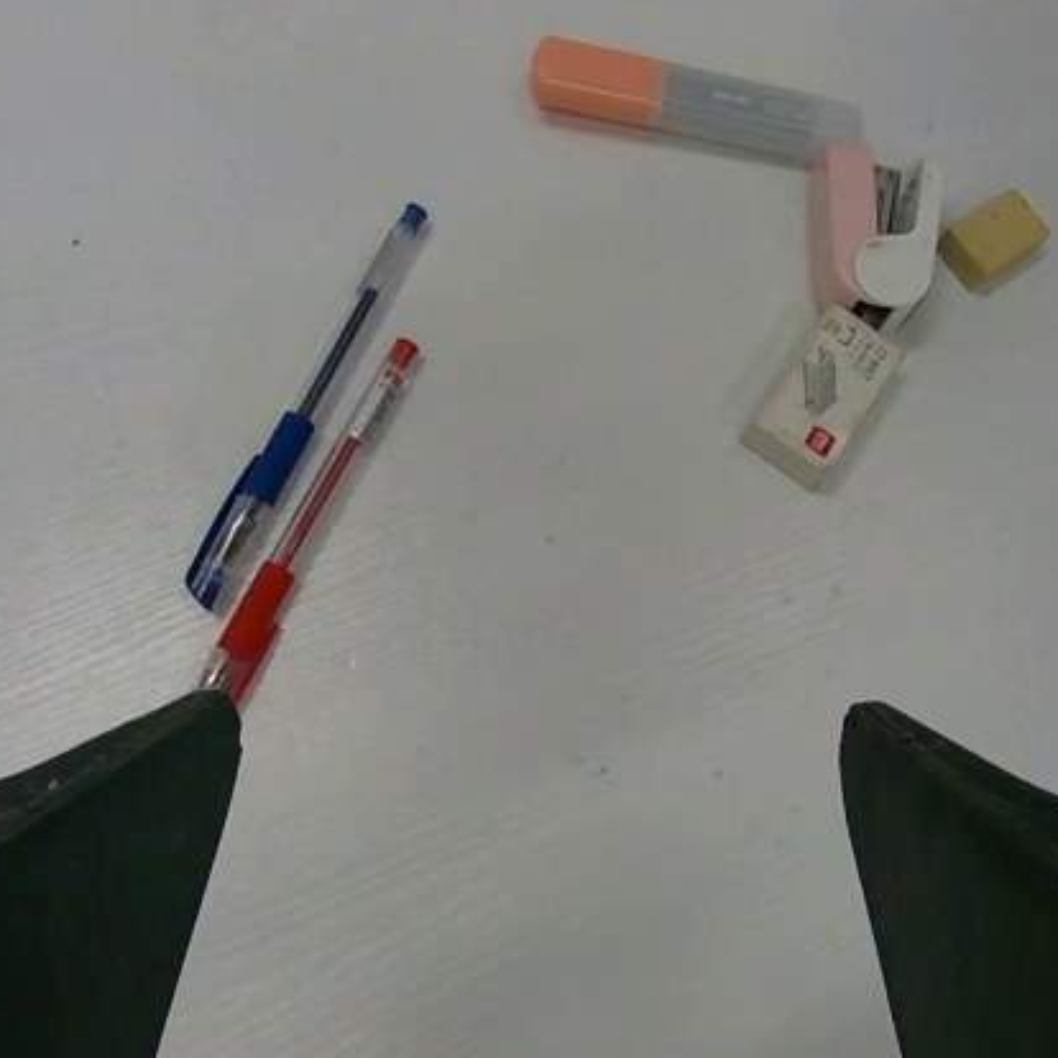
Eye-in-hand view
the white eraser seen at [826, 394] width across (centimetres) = 3
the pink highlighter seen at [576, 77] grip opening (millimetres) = 22
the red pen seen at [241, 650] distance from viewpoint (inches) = 11
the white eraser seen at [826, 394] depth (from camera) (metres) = 0.32
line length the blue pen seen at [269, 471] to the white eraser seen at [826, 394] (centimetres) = 18
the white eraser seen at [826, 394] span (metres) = 0.06
